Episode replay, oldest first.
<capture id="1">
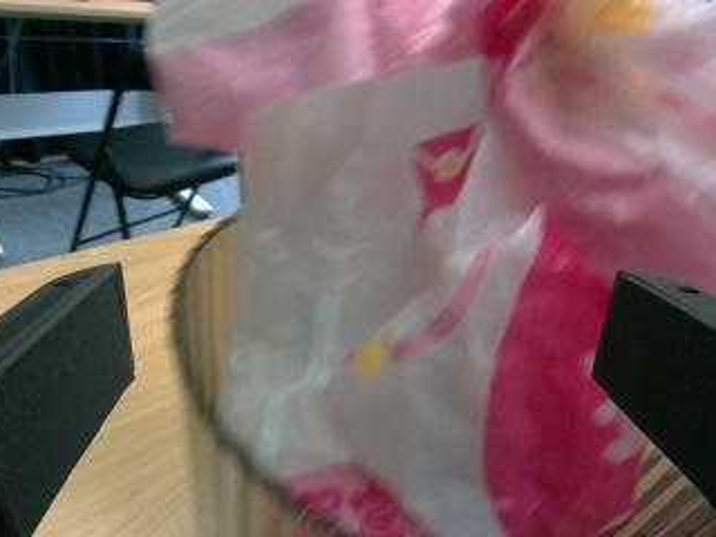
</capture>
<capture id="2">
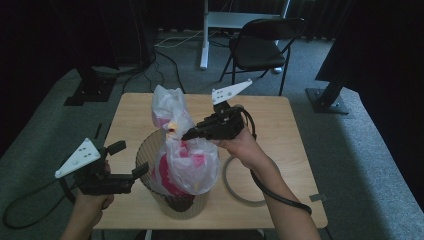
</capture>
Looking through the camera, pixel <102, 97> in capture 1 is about 1720 mm away.
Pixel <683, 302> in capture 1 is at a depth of 80 mm.
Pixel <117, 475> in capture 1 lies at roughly 356 mm from the camera.
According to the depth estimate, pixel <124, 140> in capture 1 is 1298 mm from the camera.
